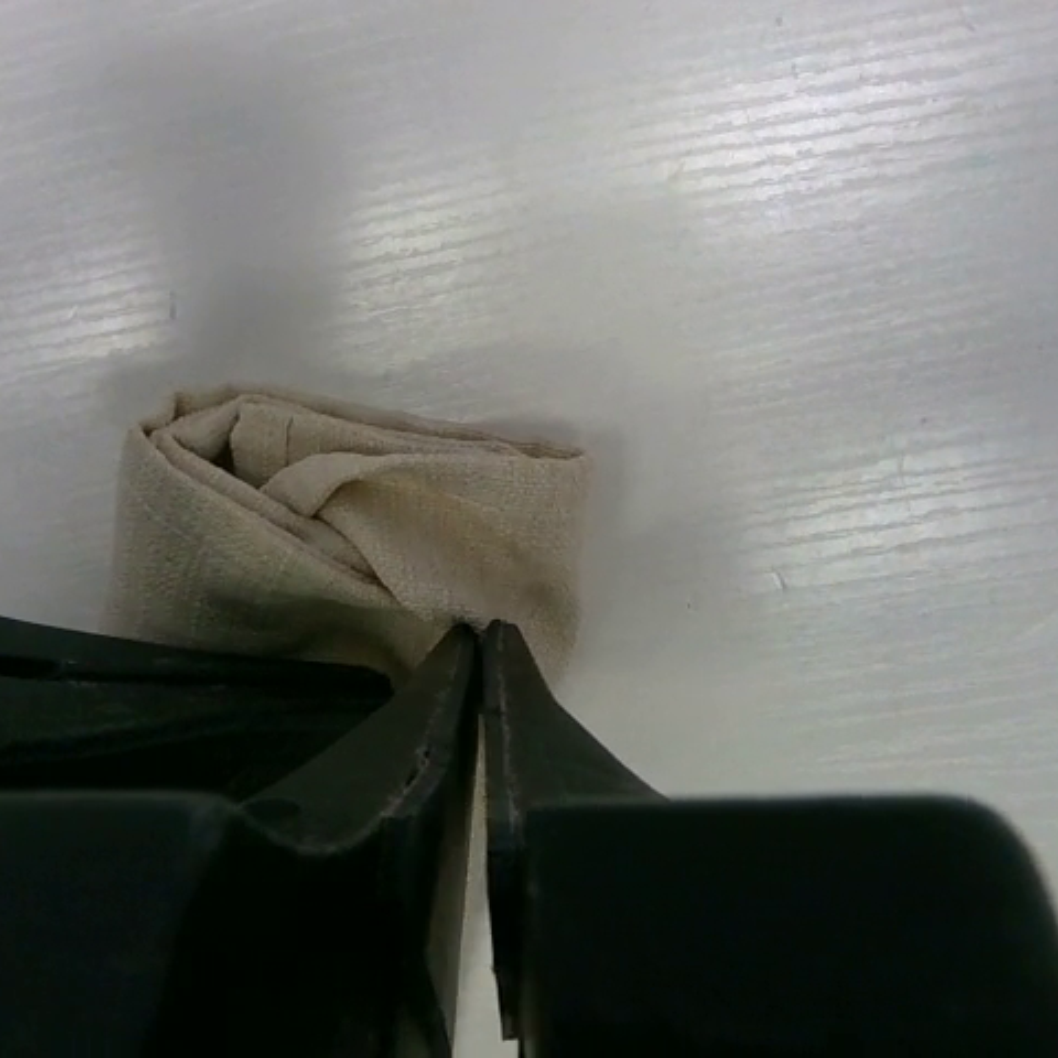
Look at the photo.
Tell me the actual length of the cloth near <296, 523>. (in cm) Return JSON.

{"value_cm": 7.8}

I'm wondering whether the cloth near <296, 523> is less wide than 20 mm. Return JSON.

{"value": false}

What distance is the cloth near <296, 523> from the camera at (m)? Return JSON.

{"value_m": 0.143}

